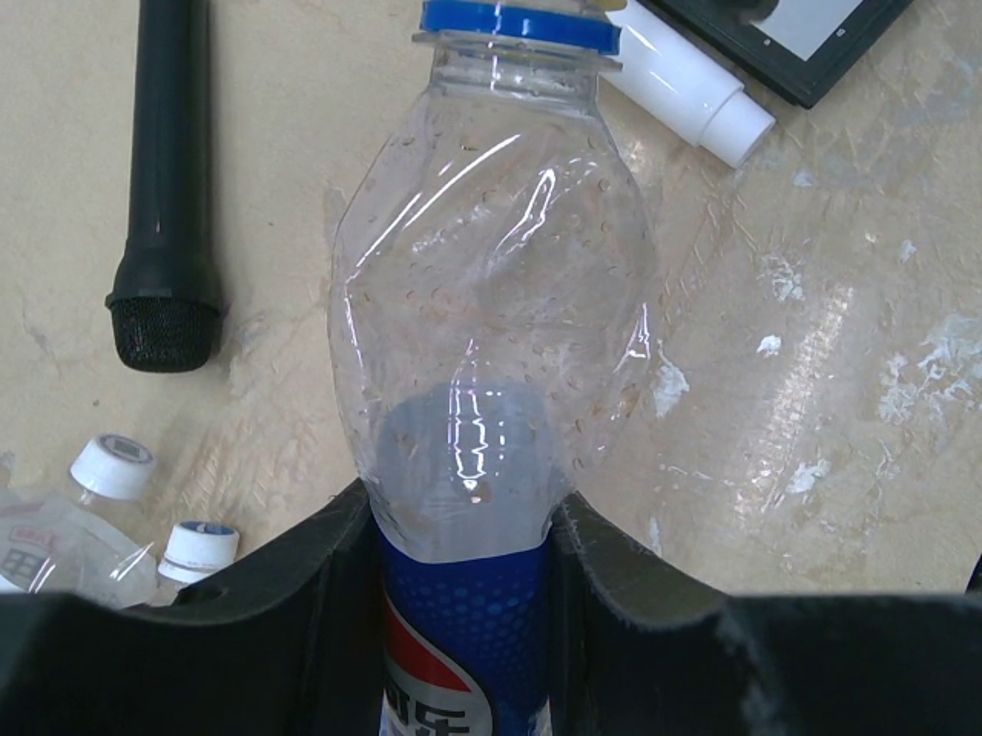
Prompt: Depth from the camera, the bottle at pixel (496, 252) as reference: is the white cap at pixel (114, 466) farther or closer?
Response: farther

Prompt: To be at the white cap at pixel (114, 466), must the blue cap at pixel (585, 31) go farther from the camera or closer to it?
Response: farther

Prompt: With the bottle at pixel (496, 252) as the goal, is the required motion of the white cap at pixel (114, 466) to the left or to the right in the image?
Response: right

Prompt: In the photo, compared with the blue cap at pixel (585, 31), is the white cap at pixel (114, 466) down or up?
Response: down

Prompt: Moving the blue cap at pixel (585, 31) horizontally to reach the white cap at pixel (114, 466): right or left?
Response: left

Prompt: Is the white cap at pixel (114, 466) less than 0.6 inches wide?
Response: Nope.

